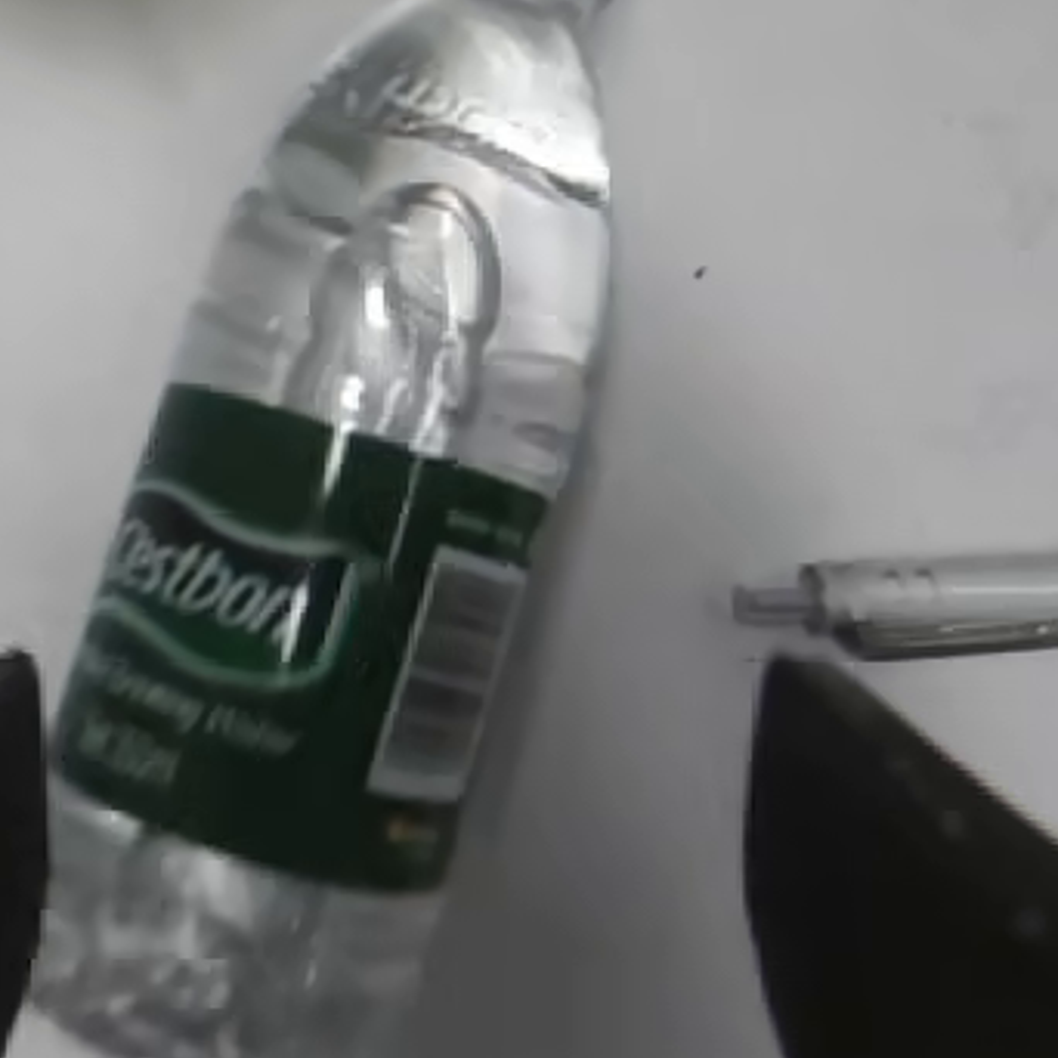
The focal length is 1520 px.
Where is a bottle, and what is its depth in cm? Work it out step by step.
Pixel: (354, 462)
Edge pixels: (169, 393), (549, 504)
Apparent span = √((549 − 169)² + (504 − 393)²) = 396 px
Real span ≈ 5.4 cm
Depth = focal length × real span / apparent span = 1520 × 5.4 / 396 = 20.7 cm
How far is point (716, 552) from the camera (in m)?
0.245
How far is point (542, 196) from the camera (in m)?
0.207
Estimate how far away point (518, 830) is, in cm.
24.1
